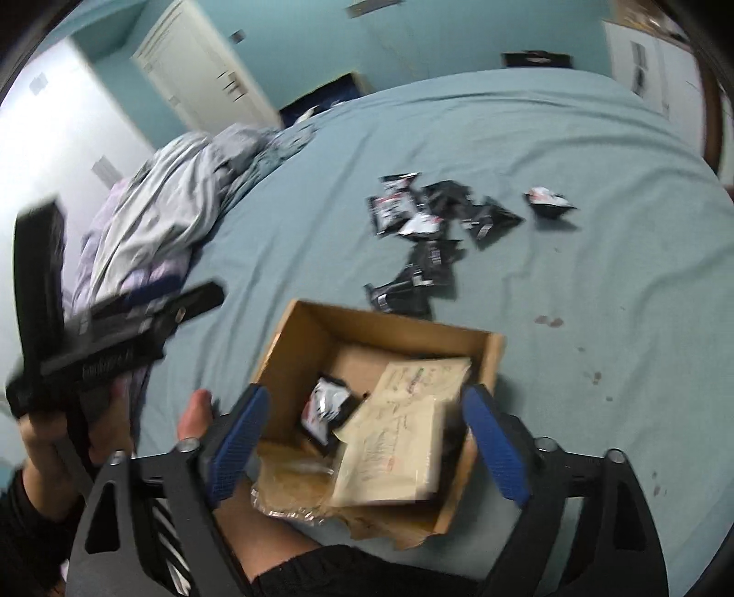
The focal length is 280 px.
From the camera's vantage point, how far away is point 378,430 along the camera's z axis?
17.0 centimetres

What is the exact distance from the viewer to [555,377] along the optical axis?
7.68 inches

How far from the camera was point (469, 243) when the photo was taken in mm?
299

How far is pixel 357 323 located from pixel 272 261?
0.254 meters

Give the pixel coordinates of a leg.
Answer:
(275, 543)

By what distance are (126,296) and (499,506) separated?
1.116ft

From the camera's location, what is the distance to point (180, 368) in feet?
1.315

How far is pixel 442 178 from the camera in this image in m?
0.373

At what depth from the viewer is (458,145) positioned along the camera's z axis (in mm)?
408

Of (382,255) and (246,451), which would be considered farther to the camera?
(382,255)

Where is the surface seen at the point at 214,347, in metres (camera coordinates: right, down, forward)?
(-0.232, 0.056, 0.383)

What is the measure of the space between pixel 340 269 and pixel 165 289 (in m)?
0.214

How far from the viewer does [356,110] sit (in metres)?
0.740

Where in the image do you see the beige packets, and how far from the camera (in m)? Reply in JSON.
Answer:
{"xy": [403, 442], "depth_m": 0.154}

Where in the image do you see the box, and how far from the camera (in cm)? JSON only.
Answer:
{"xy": [294, 359], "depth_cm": 25.4}

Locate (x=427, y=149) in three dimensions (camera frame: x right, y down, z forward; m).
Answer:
(0.108, -0.285, 0.434)

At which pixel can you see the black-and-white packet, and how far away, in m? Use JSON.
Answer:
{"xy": [327, 408], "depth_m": 0.239}

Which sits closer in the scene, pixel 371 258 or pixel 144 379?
pixel 371 258

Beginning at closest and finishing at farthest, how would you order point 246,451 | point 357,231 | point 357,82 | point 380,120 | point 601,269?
point 246,451 → point 601,269 → point 357,231 → point 380,120 → point 357,82

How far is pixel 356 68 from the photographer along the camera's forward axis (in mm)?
1338

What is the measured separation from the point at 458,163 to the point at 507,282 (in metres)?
0.234
